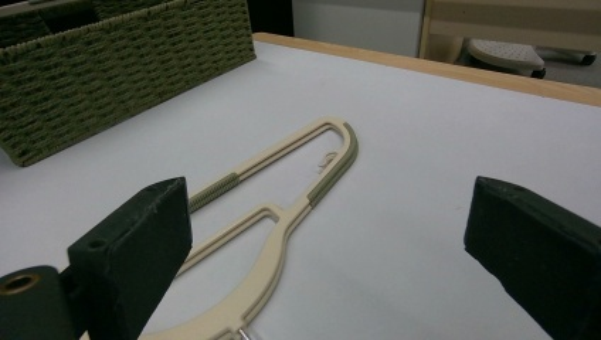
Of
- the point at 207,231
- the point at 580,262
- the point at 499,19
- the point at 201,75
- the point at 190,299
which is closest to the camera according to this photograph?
the point at 580,262

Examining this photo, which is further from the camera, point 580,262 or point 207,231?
point 207,231

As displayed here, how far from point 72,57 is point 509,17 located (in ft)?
4.677

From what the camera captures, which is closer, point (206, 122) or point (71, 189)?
point (71, 189)

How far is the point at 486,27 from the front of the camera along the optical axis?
1.246m

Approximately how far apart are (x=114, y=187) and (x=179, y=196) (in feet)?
0.885

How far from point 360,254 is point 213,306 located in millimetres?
105

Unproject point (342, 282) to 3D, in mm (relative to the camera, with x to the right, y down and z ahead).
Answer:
(28, 75, 204)

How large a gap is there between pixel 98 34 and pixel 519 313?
18.64 inches

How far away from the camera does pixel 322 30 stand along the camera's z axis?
1713 mm

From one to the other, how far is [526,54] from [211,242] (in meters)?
1.901

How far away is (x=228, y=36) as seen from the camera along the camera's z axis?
1.618 ft

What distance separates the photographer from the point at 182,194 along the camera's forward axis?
0.087m

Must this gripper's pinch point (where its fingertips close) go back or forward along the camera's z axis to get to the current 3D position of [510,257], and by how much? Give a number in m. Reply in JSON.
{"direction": "back", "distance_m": 0.031}

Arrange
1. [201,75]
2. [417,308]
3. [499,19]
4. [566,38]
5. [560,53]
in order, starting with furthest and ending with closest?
[560,53]
[499,19]
[566,38]
[201,75]
[417,308]

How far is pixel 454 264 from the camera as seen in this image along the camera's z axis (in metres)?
0.204

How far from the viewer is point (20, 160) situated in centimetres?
34.5

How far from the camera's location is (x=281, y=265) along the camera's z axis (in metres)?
0.215

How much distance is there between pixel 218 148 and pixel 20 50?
0.222 m

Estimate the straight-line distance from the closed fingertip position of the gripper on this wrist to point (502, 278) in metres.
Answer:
0.060

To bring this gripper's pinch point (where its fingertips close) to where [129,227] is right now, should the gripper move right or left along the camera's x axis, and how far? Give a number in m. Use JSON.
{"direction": "left", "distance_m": 0.045}

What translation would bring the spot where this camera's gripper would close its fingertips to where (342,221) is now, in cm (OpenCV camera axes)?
(2.5, 3.4, 13.0)

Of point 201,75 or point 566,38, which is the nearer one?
point 201,75

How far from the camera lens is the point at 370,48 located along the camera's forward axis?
1585 millimetres

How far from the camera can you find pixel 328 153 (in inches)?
12.18

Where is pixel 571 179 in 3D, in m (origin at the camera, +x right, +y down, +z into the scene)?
(0.222, 0.008, 0.250)

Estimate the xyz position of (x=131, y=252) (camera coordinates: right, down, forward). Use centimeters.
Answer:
(-3.5, 1.7, 6.4)
